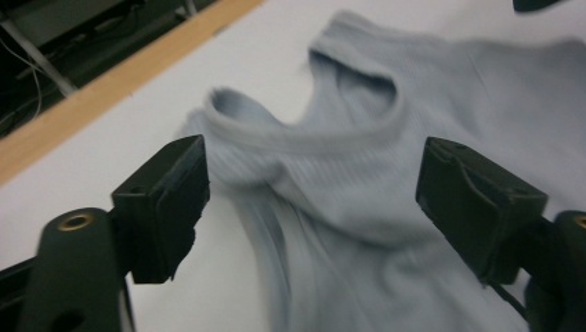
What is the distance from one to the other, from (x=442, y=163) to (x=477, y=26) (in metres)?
0.304

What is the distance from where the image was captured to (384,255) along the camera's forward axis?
0.184 metres

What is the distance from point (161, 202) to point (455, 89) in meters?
0.264

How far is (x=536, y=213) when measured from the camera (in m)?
0.066

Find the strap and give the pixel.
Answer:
(242, 125)

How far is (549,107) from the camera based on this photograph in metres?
0.238

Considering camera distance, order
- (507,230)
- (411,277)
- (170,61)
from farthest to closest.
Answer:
(170,61)
(411,277)
(507,230)

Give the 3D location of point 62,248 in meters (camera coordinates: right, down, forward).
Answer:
(-0.047, 0.017, 0.060)

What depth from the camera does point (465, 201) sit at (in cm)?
7.9

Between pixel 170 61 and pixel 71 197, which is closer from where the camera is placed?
pixel 71 197

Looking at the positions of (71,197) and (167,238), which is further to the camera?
(71,197)

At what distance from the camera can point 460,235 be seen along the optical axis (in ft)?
0.263

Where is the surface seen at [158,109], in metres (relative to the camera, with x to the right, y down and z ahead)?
(-0.132, -0.055, 0.294)

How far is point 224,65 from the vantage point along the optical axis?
1.058ft

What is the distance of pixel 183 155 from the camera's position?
0.088 meters

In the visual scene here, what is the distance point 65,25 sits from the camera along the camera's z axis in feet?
4.347

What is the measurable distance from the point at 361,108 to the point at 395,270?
5.36 inches

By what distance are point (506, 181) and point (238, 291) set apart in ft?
0.526
